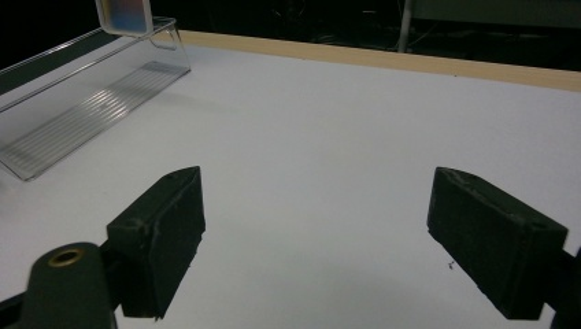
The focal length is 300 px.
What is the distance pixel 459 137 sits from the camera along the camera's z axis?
0.919 feet

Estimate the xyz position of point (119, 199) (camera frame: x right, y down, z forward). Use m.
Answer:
(-0.155, 0.032, 0.271)

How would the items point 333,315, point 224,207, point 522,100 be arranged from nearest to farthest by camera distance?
point 333,315 < point 224,207 < point 522,100

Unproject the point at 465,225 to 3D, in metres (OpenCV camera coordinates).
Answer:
(0.048, 0.017, 0.081)

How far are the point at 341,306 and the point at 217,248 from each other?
99 mm

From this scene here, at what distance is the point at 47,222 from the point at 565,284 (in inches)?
13.28

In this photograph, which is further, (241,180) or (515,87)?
(515,87)

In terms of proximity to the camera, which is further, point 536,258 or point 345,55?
point 345,55

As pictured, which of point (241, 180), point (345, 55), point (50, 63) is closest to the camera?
point (241, 180)

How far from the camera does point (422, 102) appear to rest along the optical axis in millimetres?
326

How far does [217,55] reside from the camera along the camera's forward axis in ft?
1.562

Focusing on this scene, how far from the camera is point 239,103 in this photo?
1.203ft

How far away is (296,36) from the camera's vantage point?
190.3cm

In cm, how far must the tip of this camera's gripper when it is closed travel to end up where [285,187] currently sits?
14.9

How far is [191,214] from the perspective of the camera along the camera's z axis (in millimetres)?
84

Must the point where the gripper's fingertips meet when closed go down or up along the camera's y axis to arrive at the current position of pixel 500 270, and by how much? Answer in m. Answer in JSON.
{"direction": "down", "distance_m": 0.019}

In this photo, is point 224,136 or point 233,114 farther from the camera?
point 233,114

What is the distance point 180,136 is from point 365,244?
229mm

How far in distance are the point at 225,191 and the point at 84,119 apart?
24.4cm

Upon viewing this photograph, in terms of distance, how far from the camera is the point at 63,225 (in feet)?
0.839

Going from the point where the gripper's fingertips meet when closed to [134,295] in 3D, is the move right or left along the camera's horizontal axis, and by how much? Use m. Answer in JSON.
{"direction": "left", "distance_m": 0.043}

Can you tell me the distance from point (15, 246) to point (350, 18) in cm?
194.7

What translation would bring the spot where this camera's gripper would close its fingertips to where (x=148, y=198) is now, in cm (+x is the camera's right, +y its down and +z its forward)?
(-4.4, 0.2, -3.8)

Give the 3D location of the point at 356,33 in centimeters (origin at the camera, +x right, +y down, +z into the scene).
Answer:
(42.2, -82.2, 187.1)

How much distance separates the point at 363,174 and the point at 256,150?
4.25 inches

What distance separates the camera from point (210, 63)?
457 mm

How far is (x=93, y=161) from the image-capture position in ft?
1.033
